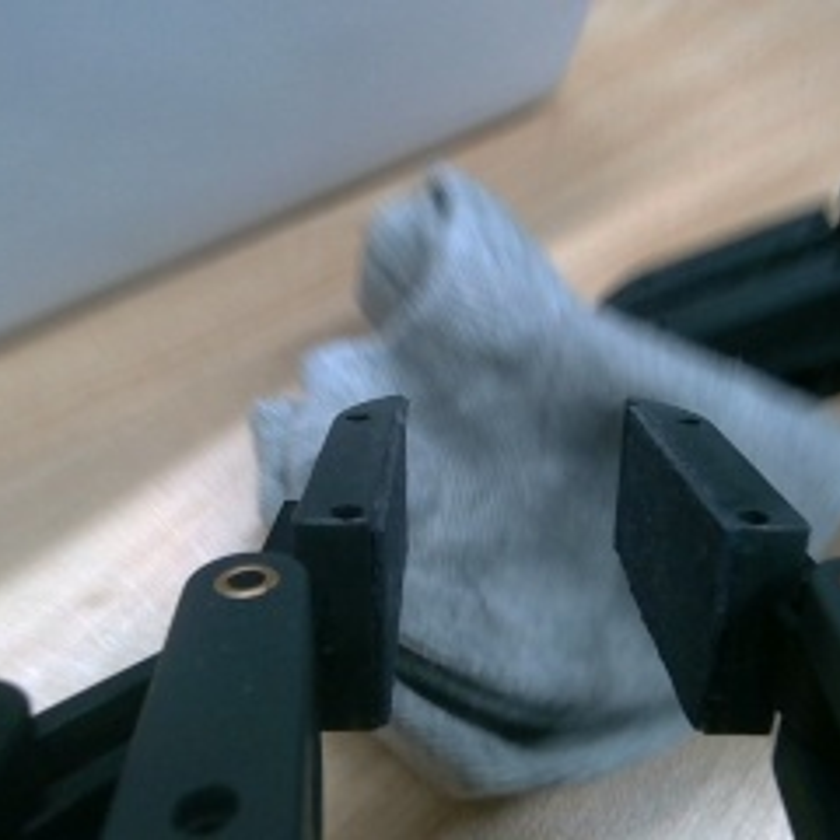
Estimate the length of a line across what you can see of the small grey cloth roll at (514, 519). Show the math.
Actual size ~ 5.8 cm
Edges: (395, 706), (636, 328)
Apparent size = sqrt((636 - 395)**2 + (706 - 328)**2) = 448 px
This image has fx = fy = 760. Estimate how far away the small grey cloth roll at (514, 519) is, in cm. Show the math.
Depth = focal length * actual size / apparent size = 760 * 5.8 / 448 = 9.8 cm
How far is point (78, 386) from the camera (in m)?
0.144
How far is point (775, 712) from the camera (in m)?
0.072
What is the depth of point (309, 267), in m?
0.177
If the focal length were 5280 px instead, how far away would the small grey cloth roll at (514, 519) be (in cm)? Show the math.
Depth = focal length * actual size / apparent size = 5280 * 5.8 / 448 = 68.4 cm
